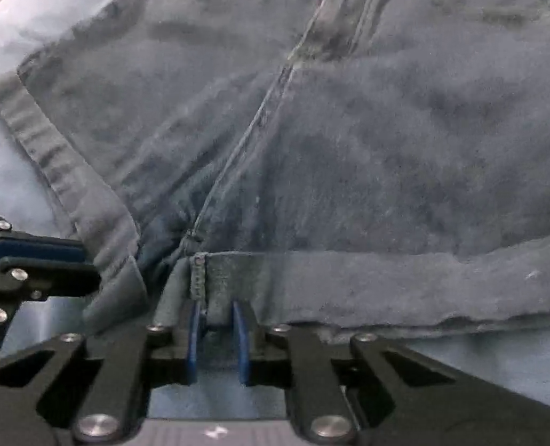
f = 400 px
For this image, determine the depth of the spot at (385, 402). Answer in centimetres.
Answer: 6.8 cm from the camera.
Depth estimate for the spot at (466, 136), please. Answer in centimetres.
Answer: Roughly 18.4 cm.
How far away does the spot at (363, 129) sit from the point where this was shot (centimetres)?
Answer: 19.9 cm or so.
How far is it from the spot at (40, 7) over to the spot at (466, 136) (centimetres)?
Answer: The distance is about 48.1 cm.
